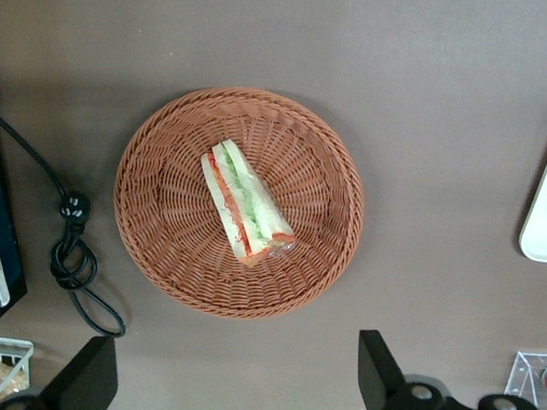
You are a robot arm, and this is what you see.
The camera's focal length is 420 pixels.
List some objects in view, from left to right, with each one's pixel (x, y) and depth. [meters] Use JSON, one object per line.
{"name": "brown wicker basket", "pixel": [167, 220], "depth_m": 0.545}
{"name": "wrapped sandwich", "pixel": [255, 228], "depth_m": 0.434}

